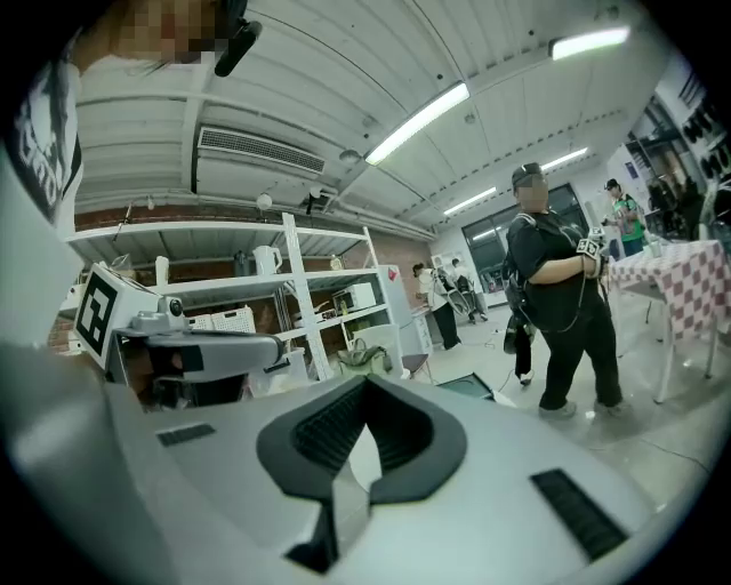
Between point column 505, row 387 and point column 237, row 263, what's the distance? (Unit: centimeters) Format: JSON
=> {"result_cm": 241}
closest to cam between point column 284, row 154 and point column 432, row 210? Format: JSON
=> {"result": "point column 284, row 154"}
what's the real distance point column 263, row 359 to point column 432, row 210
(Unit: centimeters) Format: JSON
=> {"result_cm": 454}
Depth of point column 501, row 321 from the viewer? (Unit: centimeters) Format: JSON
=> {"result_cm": 280}
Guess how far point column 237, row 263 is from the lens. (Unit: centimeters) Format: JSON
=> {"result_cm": 104}
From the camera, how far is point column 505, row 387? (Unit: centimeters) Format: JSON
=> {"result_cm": 117}
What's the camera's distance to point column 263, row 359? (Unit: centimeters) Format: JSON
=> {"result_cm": 11}
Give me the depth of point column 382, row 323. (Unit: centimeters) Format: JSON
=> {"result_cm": 202}
